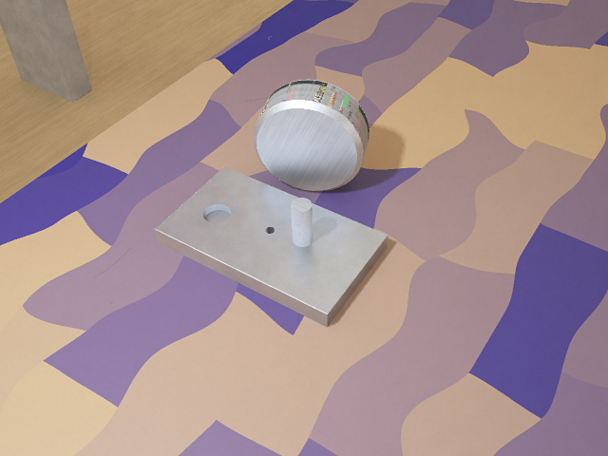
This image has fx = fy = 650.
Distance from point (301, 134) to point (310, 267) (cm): 10 cm
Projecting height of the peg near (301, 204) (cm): 3 cm
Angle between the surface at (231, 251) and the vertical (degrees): 90°
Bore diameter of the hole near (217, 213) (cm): 2 cm
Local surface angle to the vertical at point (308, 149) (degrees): 0°
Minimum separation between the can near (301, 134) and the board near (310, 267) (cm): 1 cm
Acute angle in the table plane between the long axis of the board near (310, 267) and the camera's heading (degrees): 56°
